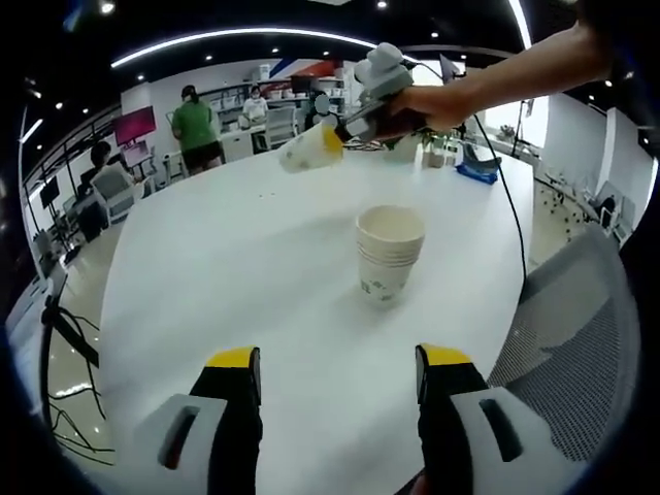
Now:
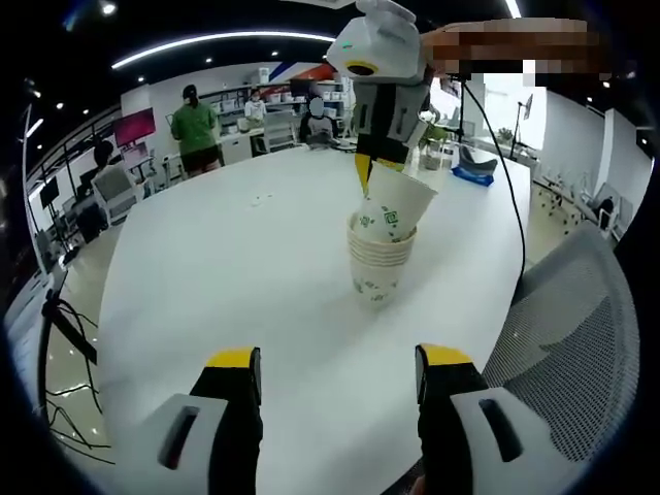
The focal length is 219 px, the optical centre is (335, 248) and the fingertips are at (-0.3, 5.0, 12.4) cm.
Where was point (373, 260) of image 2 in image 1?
[381, 260]
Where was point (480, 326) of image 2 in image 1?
[485, 327]
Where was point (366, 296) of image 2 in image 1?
[374, 296]
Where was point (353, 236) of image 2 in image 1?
[361, 236]
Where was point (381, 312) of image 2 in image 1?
[388, 313]
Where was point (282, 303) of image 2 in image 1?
[286, 304]
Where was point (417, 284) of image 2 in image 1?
[424, 284]
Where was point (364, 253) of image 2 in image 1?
[373, 253]
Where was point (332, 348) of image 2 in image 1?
[338, 348]
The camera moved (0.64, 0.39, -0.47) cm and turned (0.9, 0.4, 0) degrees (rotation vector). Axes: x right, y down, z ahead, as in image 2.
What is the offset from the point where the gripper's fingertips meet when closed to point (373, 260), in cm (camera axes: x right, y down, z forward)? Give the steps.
In image 1: (381, 260)
Lens distortion: small
Without the rotation = (381, 260) rotated by (-0.9, -0.4, 0) degrees = (379, 263)
Parallax in x = 379 - 373 = 6 px, too small to triangulate
Depth: about 22.1 cm
Right of the camera = (x - centre x) * depth / focal length = (373 - 335) * 22.1 / 219 = 3.8 cm
Down from the camera = (y - centre y) * depth / focal length = (260 - 248) * 22.1 / 219 = 1.2 cm
Offset = (right, down, depth) - fingertips = (3.8, 1.2, 22.1) - (-0.3, 5.0, 12.4) = (4.1, -3.8, 9.7) cm
Between the fingers? no
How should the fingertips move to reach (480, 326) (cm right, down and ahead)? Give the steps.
In image 1: (485, 327)
Lens distortion: too large to triangulate
Depth: about 23.3 cm
Right of the camera: about 19.5 cm
Down from the camera: about 10.5 cm
Offset = (right, down, depth) - fingertips = (19.5, 10.5, 23.3) - (-0.3, 5.0, 12.4) = (19.8, 5.5, 10.9) cm
Between the fingers? no
